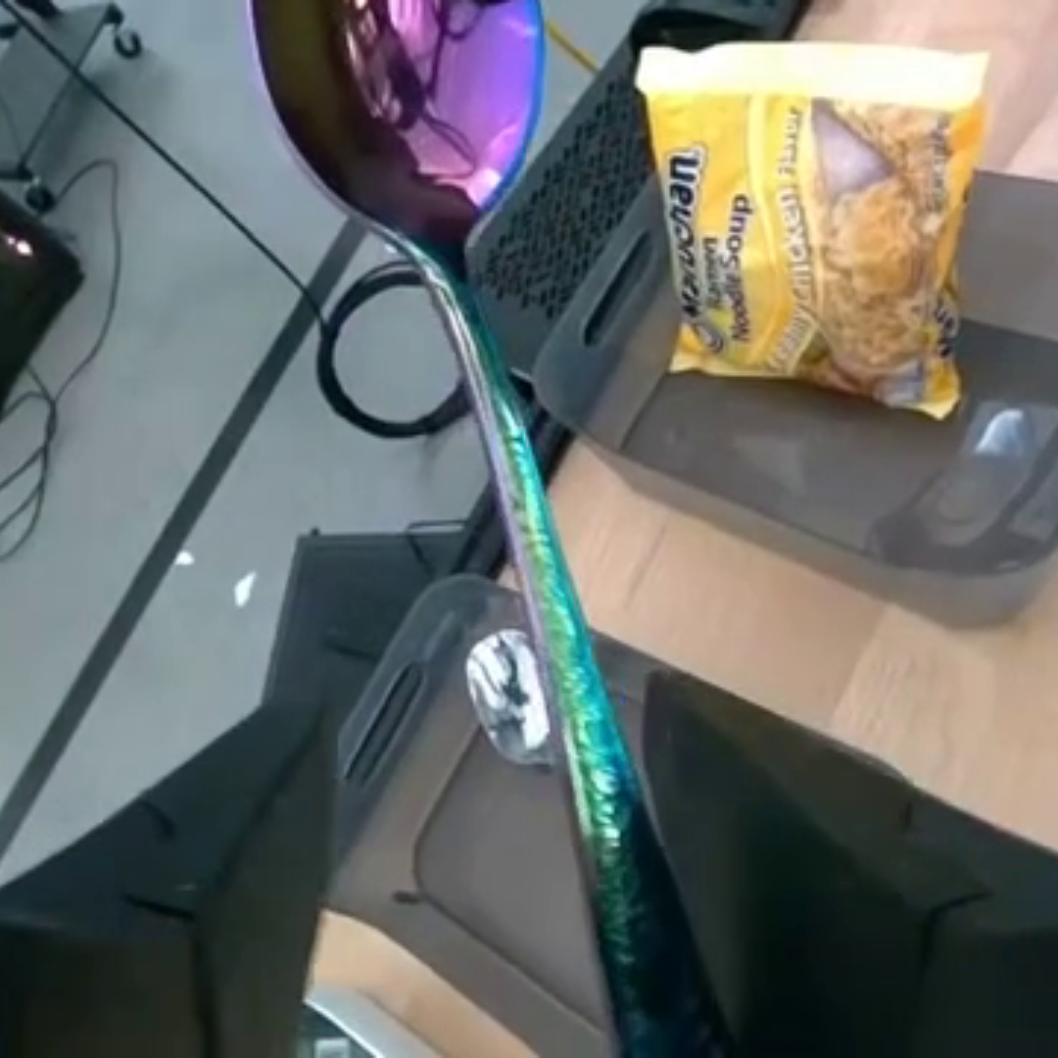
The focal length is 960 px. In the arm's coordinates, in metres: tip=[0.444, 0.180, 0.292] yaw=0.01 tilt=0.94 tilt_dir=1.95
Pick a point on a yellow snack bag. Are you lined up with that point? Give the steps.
Yellow snack bag: pixel (818, 136)
Spot straight below the gripper: (795, 945)
Error right in the image ≈ 0.071 m
Error up in the image ≈ 0.244 m
Image right, in the arm's axes = (cos(yaw), sin(yaw)) = (cos(0.01), sin(0.01)) = (1.000, 0.010)
Image up, in the arm's axes = (-sin(yaw), cos(yaw)) = (-0.010, 1.000)
Move = error right × image right + error up × image up = 0.071 × (1.000, 0.010) + 0.244 × (-0.010, 1.000) = (0.069, 0.245) m
New position = tip + move = (0.444, 0.180) + (0.069, 0.245) = (0.513, 0.425) m
Distance to move = √(0.069² + 0.245²) = 0.255 m
Lined up (within 0.02 m)? 0.255 ≥ 0.02, so no
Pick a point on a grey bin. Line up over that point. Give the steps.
Grey bin: pixel (930, 509)
Spot straight below the gripper: (795, 945)
Error right in the image ≈ 0.082 m
Error up in the image ≈ 0.152 m
Image right, in the arm's axes = (cos(yaw), sin(yaw)) = (cos(0.01), sin(0.01)) = (1.000, 0.010)
Image up, in the arm's axes = (-sin(yaw), cos(yaw)) = (-0.010, 1.000)
Move = error right × image right + error up × image up = 0.082 × (1.000, 0.010) + 0.152 × (-0.010, 1.000) = (0.080, 0.153) m
New position = tip + move = (0.444, 0.180) + (0.080, 0.153) = (0.524, 0.333) m
Distance to move = √(0.080² + 0.153²) = 0.173 m
Lined up before moving (within 0.02 m)? 0.173 ≥ 0.02, so no
